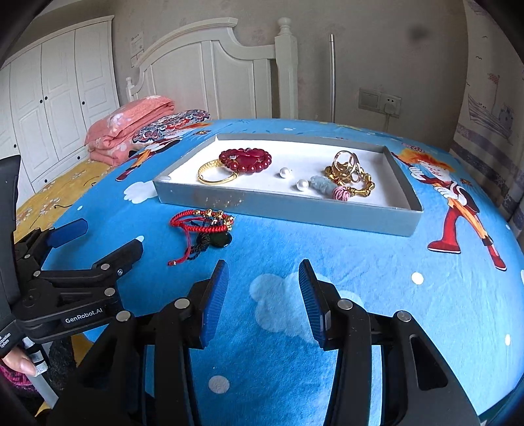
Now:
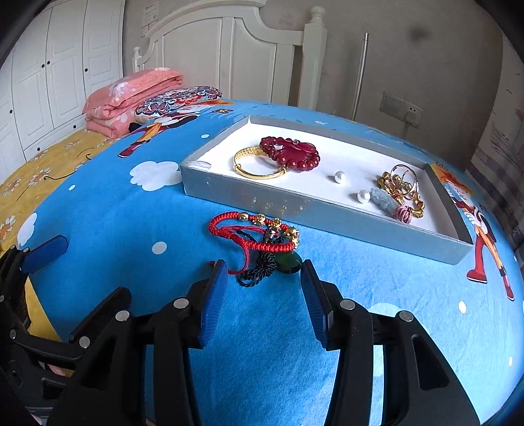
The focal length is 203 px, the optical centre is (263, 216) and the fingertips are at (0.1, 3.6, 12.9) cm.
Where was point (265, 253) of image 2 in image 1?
[201, 233]
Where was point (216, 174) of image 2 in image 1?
[177, 183]
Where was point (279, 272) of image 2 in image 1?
[213, 246]
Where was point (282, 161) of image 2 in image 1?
[234, 167]
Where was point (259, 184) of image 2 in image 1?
[213, 187]
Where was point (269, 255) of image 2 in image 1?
[203, 234]
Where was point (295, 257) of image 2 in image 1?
[229, 237]
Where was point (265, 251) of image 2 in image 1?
[201, 232]
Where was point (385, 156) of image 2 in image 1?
[340, 147]
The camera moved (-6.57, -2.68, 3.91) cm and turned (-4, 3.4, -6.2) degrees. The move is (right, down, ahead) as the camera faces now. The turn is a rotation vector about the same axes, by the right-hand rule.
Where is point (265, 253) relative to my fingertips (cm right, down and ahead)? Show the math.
Match in image 1: (201, 233)
Lens distortion: small
Without the rotation = (201, 233) rotated by (4, -3.4, 6.2) degrees = (187, 211)
Disparity in x = 187 - 265 = -78 px
Pixels from centre = 187 - 263 = -76 px
Depth = (focal length * move right - pixels from centre * move ahead) / disparity = (203 * (-6.57) - (-76) * 3.91) / (-78) = (-1333.71 - (-297.16)) / (-78) = -1036.55 / (-78) = 13.3 cm
Right of the camera = (x - centre x) * depth / focal length = (265 - 263) * 13.3 / 203 = 0.1 cm
Down from the camera = (y - centre y) * depth / focal length = (253 - 216) * 13.3 / 203 = 2.4 cm
From the fingertips = (right, down, depth) - fingertips = (0.1, 2.4, 13.3) - (0.1, 3.6, 12.9) = (0.0, -1.2, 0.4) cm
Is that point where the fingertips would close? maybe
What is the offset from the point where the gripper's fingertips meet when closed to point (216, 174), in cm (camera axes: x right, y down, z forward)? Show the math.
Match in image 1: (177, 183)
Lens distortion: too large to triangulate
Estimated depth ~ 15.5 cm
Right of the camera = (x - centre x) * depth / focal length = (216 - 263) * 15.5 / 203 = -3.6 cm
Down from the camera = (y - centre y) * depth / focal length = (174 - 216) * 15.5 / 203 = -3.2 cm
From the fingertips = (right, down, depth) - fingertips = (-3.6, -3.2, 15.5) - (0.1, 3.6, 12.9) = (-3.7, -6.8, 2.6) cm
Is that point where the fingertips would close? no
